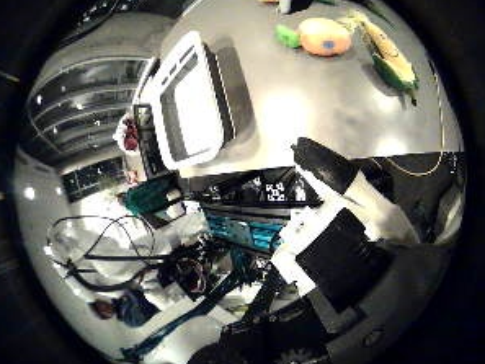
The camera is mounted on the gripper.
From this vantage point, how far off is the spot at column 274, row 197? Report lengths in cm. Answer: 33.0
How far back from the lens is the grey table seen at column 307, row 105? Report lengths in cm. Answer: 21.7
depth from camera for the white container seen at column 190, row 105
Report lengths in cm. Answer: 37.4
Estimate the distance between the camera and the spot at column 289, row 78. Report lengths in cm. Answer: 21.3
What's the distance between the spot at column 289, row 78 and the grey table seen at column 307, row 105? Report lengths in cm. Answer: 7.6
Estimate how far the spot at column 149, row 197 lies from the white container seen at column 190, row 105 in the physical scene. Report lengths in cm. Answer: 191.8
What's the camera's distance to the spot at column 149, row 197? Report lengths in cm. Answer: 166.9
